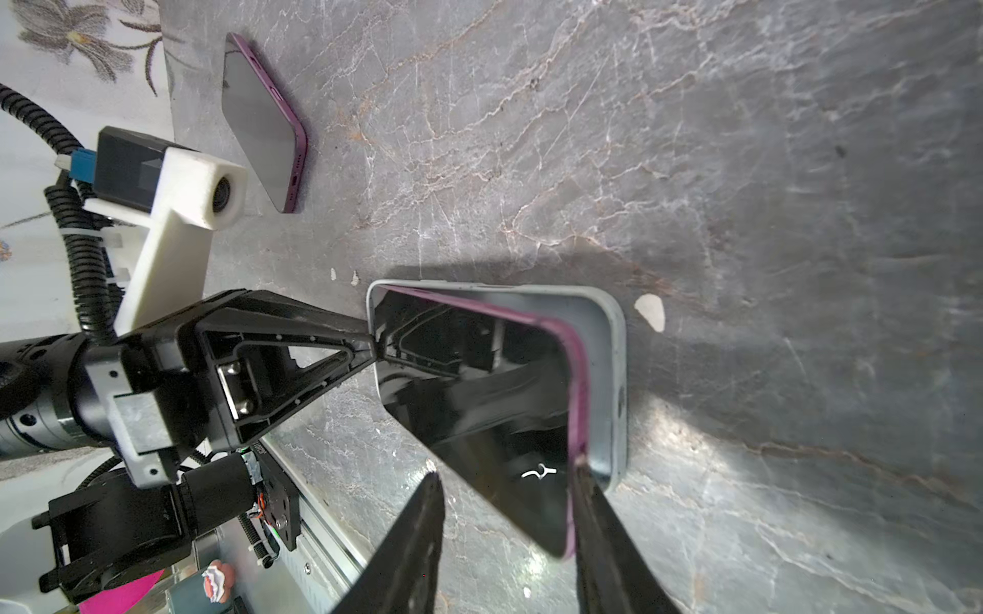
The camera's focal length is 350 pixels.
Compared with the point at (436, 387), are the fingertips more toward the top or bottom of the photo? bottom
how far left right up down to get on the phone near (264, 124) left: 18.7 centimetres / up: 7.6 centimetres
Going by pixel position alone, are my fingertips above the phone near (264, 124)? no
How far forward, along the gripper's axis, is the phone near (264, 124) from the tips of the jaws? 24.2 centimetres
